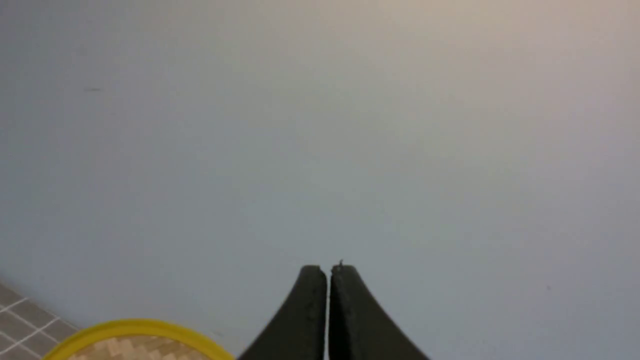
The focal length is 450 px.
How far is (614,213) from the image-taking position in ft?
1.695

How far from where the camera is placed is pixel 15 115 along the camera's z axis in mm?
579

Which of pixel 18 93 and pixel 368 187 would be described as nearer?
pixel 368 187

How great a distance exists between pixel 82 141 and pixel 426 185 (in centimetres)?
43.1

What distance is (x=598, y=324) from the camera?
20.75 inches

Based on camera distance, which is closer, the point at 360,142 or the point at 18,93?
the point at 360,142

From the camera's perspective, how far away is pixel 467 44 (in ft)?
1.705

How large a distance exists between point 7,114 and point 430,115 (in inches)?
20.98

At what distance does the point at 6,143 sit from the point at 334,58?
1.425 ft

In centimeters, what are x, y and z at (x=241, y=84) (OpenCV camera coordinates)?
(-9.7, -12.2, 54.7)

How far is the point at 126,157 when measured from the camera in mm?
567

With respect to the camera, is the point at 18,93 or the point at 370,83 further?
the point at 18,93

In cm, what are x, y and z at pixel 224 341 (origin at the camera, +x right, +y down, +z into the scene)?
(-12.2, 19.7, 57.2)

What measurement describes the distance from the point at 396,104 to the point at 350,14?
11.7cm

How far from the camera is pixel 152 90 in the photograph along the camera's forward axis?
1.832 ft

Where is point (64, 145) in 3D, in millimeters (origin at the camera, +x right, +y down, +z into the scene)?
(-326, -51, 575)

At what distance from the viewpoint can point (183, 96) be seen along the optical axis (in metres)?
0.555

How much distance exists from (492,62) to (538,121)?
0.280 feet

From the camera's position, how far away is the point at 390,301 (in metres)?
0.547

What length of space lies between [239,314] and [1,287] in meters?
0.317

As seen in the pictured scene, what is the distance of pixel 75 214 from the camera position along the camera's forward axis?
0.580m
